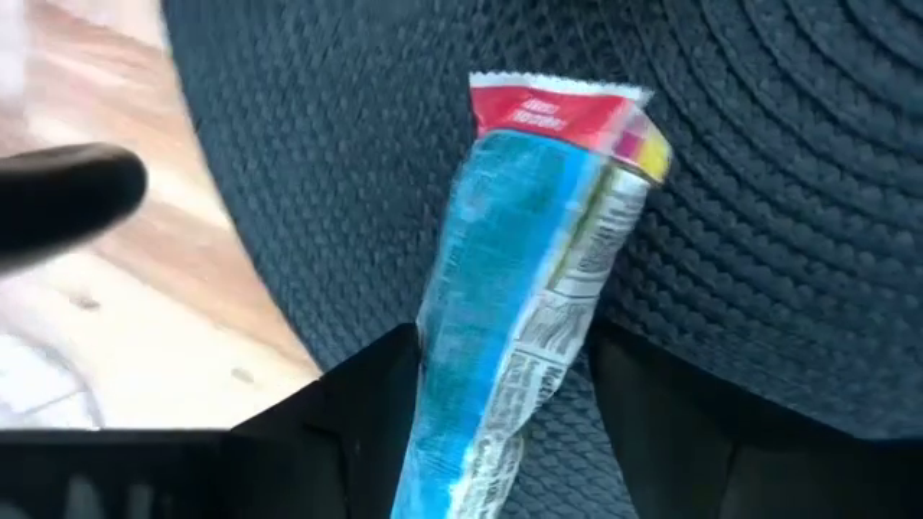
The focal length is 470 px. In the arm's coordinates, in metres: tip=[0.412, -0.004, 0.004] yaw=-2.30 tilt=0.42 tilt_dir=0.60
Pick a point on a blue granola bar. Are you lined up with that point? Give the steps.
Blue granola bar: pixel (527, 274)
Going straight down, the gripper lands at: (508, 345)
Offset right in the image ≈ 0.006 m
Offset up in the image ≈ 0.020 m
Image right, in the arm's axes = (cos(yaw), sin(yaw)) = (cos(-2.30), sin(-2.30)) = (-0.666, -0.746)
Image up, in the arm's axes = (-sin(yaw), cos(yaw)) = (0.746, -0.666)
Move = offset right * image right + offset up * image up = 0.006 * (-0.666, -0.746) + 0.020 * (0.746, -0.666) = (0.011, -0.018) m
New position = tip + move = (0.412, -0.004) + (0.011, -0.018) = (0.423, -0.022) m
Length of the move = sqrt(0.011^2 + (-0.018)^2) = 0.021 m
Lined up (within 0.02 m)? 0.021 >= 0.02, so no
